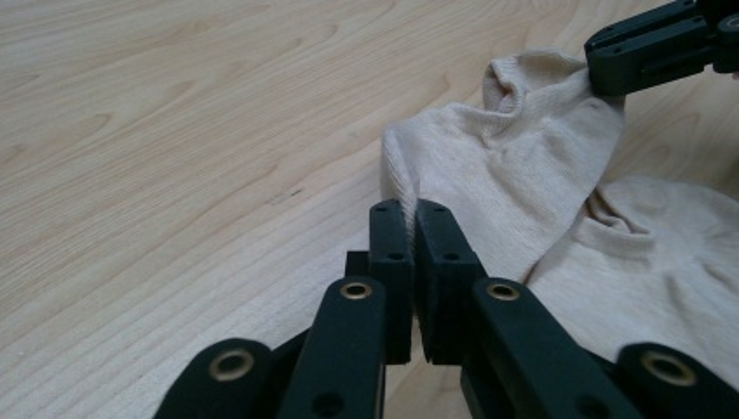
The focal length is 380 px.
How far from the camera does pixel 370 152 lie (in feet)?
0.677

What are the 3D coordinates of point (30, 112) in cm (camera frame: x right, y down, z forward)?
(-18.9, -5.4, 21.0)

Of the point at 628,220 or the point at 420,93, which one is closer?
the point at 628,220

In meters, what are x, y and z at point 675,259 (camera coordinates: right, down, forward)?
(0.136, 0.022, 0.167)

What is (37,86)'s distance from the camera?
0.734 feet

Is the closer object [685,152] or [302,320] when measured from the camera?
[302,320]

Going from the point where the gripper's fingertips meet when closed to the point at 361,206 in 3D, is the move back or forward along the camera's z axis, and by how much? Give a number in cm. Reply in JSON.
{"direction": "forward", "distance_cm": 7.0}

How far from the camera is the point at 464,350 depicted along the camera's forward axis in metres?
0.078

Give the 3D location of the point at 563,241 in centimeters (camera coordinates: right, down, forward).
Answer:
(8.8, 1.4, 17.1)

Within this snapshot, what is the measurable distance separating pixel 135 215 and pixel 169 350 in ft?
0.226

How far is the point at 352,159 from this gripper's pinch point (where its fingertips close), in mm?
97

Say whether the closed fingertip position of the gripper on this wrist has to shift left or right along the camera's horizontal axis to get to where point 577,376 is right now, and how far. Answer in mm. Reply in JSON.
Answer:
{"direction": "right", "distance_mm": 19}

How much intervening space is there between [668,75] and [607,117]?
0.026 meters

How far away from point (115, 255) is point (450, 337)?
0.490ft

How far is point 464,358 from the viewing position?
0.254 ft

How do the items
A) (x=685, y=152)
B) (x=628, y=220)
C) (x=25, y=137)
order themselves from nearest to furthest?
(x=628, y=220) < (x=25, y=137) < (x=685, y=152)

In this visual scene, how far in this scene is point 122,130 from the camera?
206mm

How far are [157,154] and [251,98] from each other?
0.063m

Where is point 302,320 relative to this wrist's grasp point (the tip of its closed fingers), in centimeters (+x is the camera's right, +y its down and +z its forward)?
(-3.6, 3.6, 3.4)

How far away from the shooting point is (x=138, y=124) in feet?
0.687

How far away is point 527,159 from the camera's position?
0.167 m

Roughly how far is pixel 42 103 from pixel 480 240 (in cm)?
25.1

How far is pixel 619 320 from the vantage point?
0.472 feet

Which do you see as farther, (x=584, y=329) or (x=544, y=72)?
(x=544, y=72)

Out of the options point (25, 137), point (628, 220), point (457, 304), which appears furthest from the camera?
point (25, 137)

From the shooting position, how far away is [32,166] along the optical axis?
0.612ft

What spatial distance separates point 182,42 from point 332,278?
211 millimetres
